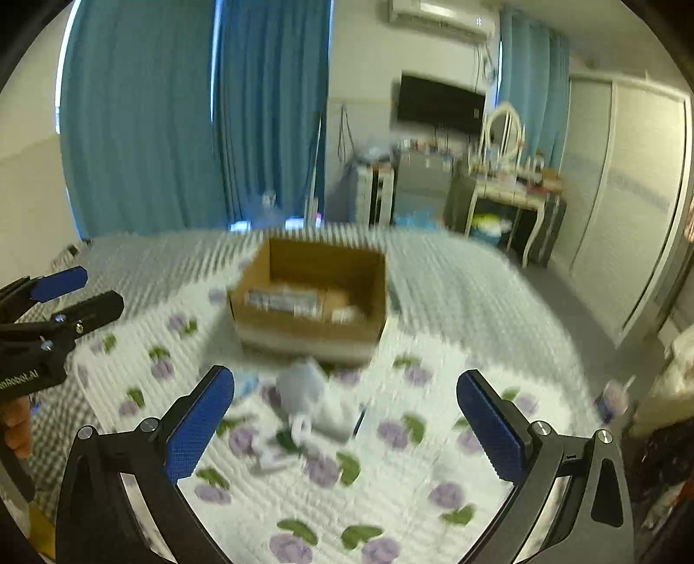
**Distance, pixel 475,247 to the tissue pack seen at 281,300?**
60.6 cm

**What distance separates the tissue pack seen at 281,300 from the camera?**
38.5 cm

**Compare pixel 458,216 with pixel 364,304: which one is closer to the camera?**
pixel 364,304

